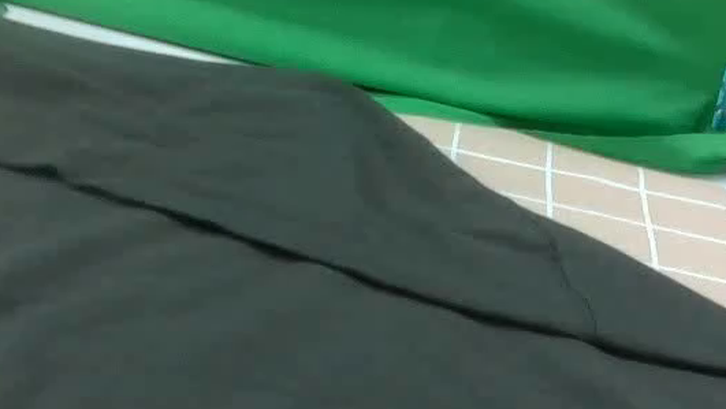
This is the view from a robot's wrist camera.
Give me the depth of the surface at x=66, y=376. It's about 39.2 cm away.
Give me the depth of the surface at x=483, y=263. It's about 50.5 cm away.
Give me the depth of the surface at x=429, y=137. It's about 61.6 cm away.
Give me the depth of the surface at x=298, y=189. It's about 53.7 cm away.
